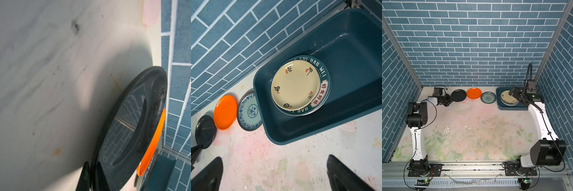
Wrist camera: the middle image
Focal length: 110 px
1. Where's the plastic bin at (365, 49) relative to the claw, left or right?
Right
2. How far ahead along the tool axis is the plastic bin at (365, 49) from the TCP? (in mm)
Approx. 261 millimetres
